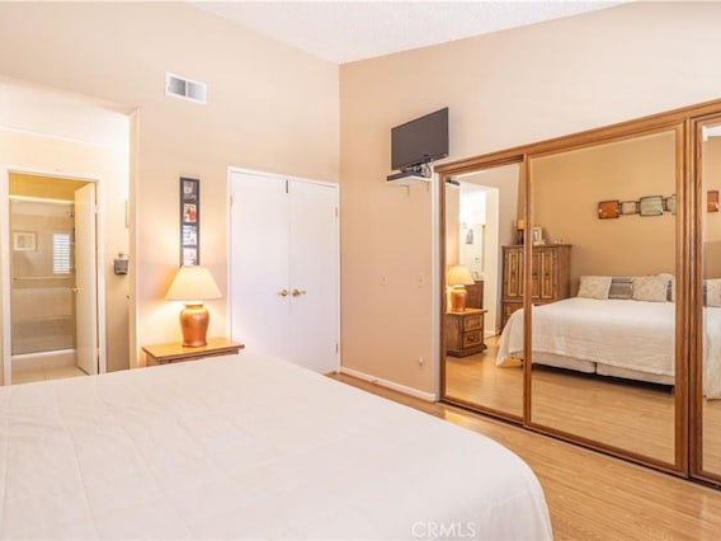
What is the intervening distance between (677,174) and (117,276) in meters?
5.14

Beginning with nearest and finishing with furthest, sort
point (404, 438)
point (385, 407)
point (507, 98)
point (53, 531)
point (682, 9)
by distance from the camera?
point (53, 531), point (404, 438), point (385, 407), point (682, 9), point (507, 98)

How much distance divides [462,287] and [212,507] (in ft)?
10.3

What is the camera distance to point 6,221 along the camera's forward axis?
386cm

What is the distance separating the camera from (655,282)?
264 centimetres

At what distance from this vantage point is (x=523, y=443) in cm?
290

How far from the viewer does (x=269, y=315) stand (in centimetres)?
406

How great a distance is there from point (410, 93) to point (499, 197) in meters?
1.39

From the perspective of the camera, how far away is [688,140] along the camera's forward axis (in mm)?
2423

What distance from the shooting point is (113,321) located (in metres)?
4.44

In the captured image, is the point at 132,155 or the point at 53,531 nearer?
the point at 53,531

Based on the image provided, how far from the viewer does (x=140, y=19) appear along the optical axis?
3196 millimetres

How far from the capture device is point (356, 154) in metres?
4.49

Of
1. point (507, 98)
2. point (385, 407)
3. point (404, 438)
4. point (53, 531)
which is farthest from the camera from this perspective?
point (507, 98)

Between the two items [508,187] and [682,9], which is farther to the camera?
[508,187]

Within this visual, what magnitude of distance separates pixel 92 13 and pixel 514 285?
12.8 ft

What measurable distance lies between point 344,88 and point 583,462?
4.17m

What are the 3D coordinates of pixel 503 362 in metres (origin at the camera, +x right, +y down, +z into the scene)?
(1.21, 0.79, 3.46)

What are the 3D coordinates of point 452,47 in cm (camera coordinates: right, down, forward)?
(80, -196, 356)

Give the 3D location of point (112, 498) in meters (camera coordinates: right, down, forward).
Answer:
(-0.60, 0.55, 0.94)

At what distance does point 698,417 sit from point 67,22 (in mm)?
4952

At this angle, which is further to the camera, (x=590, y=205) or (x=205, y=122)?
(x=205, y=122)

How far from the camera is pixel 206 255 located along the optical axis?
3.61 meters
